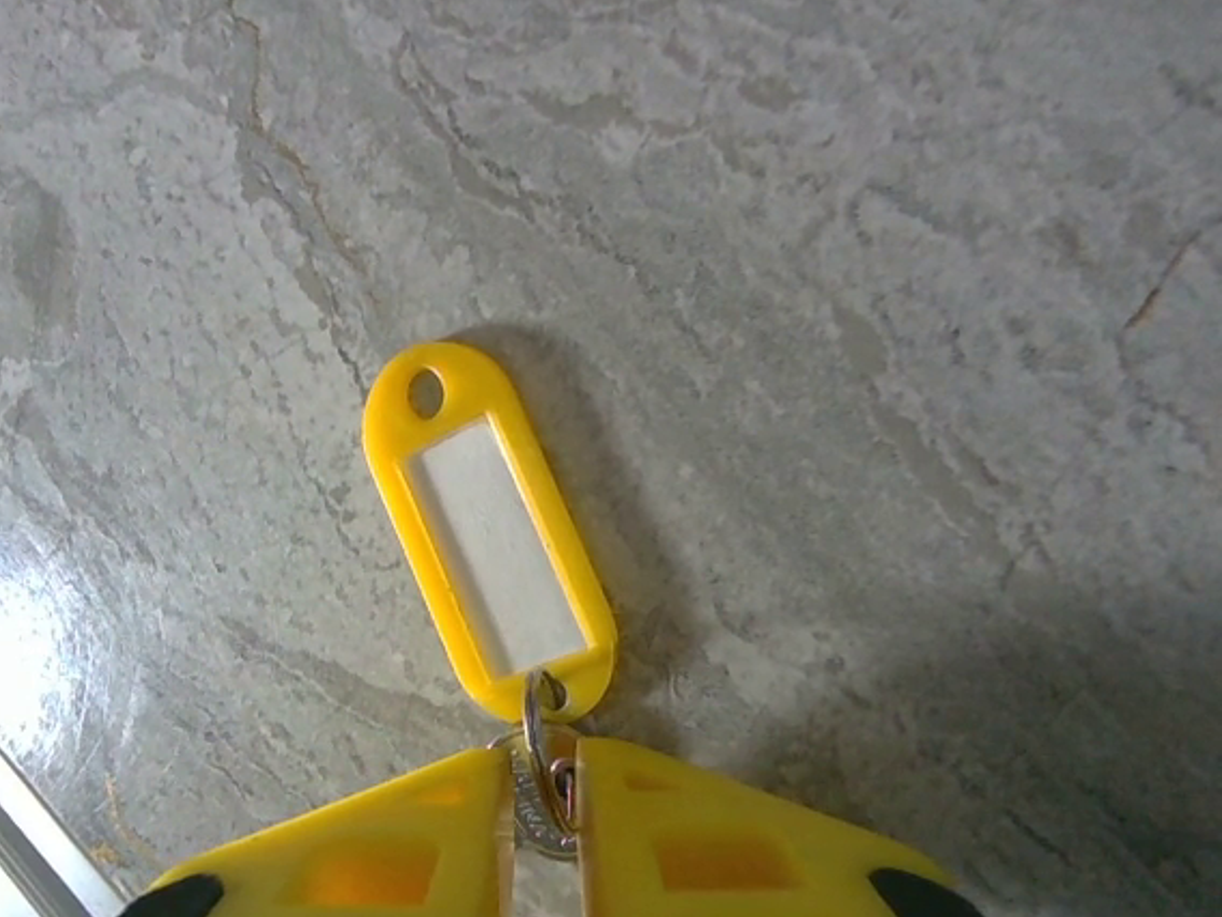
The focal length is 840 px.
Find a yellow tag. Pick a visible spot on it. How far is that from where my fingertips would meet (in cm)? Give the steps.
Where the fingertips would meet: pixel (545, 784), depth: about 9.3 cm
Yellow tag: pixel (455, 455), depth: about 10.3 cm
Ahead = object depth - fingertip depth = 10.3 - 9.3 = 1.0 cm
Right of the fingertips: about -1.1 cm
Down from the fingertips: about -3.7 cm
Straight-line distance = sqrt(ahead^2 + right^2 + down^2) = sqrt(1.0^2 + (-1.1)^2 + (-3.7)^2) = 4.0 cm
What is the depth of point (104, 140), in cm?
12.3
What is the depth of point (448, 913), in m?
0.06
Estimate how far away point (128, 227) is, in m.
0.12
